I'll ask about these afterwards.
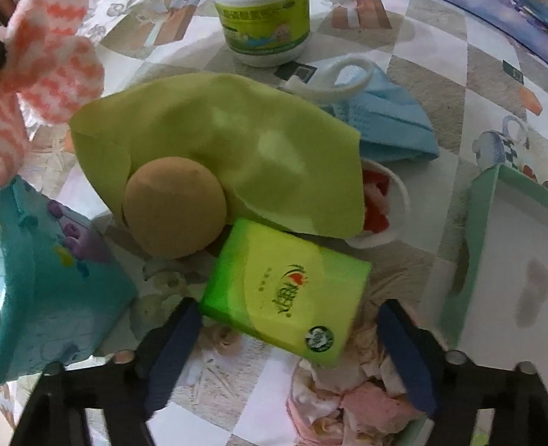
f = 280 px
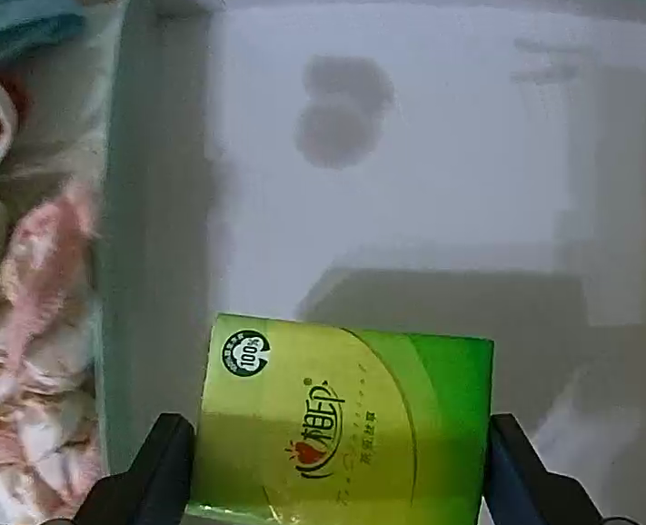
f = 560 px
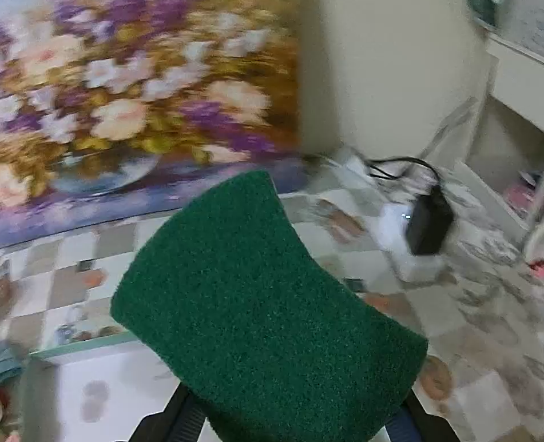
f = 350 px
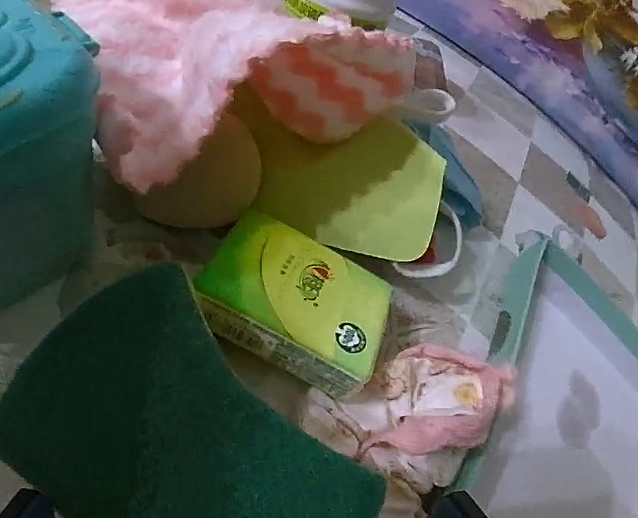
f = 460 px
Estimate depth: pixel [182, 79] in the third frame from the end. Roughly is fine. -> approx. 18 centimeters
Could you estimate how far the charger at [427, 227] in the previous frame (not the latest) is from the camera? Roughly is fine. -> approx. 35 centimeters
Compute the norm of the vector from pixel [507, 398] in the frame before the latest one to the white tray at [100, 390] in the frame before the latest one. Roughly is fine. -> approx. 41 centimeters
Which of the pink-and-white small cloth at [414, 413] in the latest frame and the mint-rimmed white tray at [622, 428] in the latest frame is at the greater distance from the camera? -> the mint-rimmed white tray
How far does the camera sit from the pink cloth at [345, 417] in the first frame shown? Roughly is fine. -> approx. 10 centimeters
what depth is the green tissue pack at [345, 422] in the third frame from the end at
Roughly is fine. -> approx. 10 centimeters
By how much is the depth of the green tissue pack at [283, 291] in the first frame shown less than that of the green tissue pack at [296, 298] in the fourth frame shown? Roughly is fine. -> 4 centimeters
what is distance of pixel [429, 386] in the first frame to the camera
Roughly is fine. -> approx. 6 centimeters
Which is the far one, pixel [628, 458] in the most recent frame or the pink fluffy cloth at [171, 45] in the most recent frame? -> pixel [628, 458] in the most recent frame
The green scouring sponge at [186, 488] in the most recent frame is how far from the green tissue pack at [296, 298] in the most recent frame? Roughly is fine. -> approx. 7 centimeters
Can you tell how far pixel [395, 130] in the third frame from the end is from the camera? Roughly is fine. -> approx. 18 centimeters
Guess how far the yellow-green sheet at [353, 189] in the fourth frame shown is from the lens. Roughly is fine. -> approx. 18 centimeters
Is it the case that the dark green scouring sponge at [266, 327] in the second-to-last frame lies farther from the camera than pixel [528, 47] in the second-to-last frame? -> nope
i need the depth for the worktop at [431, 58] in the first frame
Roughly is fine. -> approx. 16 centimeters
